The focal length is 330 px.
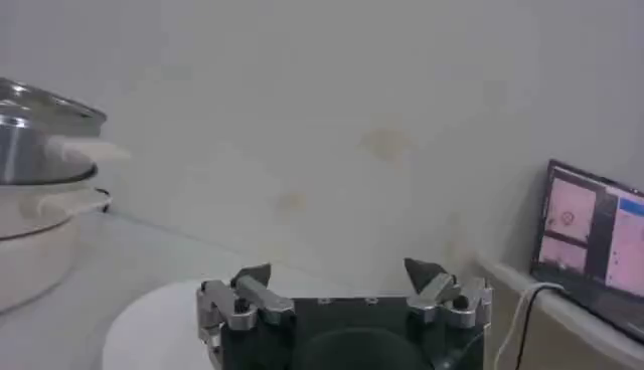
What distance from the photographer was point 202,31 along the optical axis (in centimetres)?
63.6

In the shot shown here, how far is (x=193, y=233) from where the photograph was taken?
0.696 meters

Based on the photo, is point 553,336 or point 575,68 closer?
point 553,336

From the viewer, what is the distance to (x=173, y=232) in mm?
689

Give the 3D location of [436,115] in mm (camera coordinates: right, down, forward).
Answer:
(224, -156, 677)

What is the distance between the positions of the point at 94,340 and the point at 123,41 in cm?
56.1

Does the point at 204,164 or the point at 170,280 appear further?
the point at 204,164

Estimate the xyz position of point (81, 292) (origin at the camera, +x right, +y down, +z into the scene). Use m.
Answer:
(-0.314, 0.129, 0.423)

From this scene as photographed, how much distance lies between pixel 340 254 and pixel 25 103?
0.586m

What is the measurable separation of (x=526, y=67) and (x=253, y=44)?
551 millimetres

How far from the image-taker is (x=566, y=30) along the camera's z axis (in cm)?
66.4

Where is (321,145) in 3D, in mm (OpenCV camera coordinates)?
(-9, -94, 677)

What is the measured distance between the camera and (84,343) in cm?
34.8

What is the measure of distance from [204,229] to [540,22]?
80.1 centimetres

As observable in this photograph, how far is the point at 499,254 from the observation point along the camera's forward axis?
739mm

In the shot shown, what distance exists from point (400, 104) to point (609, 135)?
0.463m

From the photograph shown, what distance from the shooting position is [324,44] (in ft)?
2.111

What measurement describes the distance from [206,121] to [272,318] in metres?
0.610

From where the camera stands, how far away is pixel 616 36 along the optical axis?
2.211 feet

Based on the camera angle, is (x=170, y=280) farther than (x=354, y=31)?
No

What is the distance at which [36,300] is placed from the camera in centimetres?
38.5
